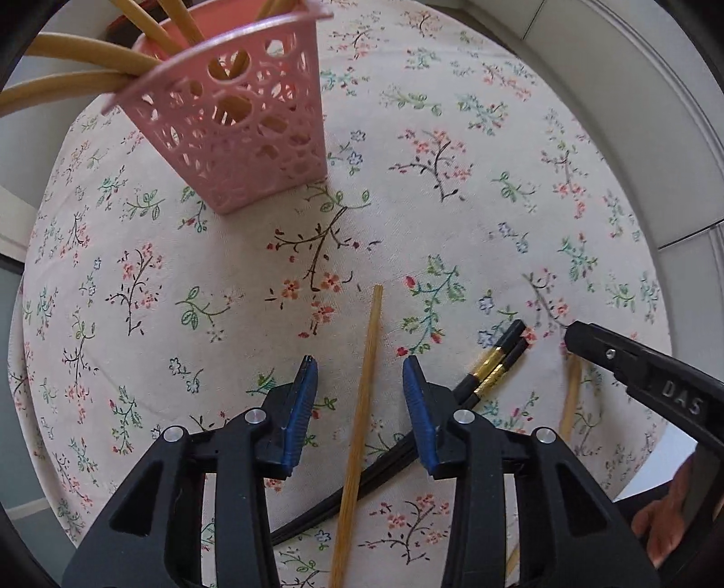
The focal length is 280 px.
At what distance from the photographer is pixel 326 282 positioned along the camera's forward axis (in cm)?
13.7

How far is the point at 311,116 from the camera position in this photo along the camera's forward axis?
98 millimetres

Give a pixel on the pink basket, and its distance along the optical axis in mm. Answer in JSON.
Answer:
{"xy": [254, 136], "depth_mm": 96}

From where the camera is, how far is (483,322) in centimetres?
13.8

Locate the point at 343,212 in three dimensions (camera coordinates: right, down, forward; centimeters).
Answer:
(-1.0, -4.5, 14.4)

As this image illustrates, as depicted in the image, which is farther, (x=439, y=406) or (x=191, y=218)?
(x=191, y=218)

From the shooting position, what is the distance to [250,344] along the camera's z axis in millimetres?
130

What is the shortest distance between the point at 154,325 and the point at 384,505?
16.2 cm

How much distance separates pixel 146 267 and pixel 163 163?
79 mm

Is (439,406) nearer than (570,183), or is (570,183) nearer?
(439,406)

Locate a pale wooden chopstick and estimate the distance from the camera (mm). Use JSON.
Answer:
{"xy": [362, 416], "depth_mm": 126}

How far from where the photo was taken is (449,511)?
118mm

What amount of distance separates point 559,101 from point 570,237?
180mm

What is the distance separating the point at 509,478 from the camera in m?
0.124

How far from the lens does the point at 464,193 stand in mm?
150

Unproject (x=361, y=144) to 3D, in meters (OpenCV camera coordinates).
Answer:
(-0.001, -0.093, 0.153)

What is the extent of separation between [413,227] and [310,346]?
0.081 metres

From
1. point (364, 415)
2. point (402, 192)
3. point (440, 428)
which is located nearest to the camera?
point (440, 428)

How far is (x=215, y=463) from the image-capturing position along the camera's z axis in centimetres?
6.1
